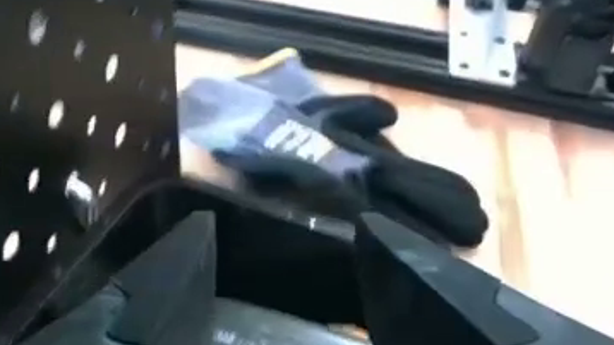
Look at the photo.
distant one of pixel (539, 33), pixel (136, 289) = Pixel (539, 33).
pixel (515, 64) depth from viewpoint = 45.6 cm.
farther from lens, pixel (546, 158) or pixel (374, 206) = Pixel (546, 158).
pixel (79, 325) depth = 6.2 cm.
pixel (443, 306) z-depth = 7.4 cm.
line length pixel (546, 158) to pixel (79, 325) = 39.7 cm.
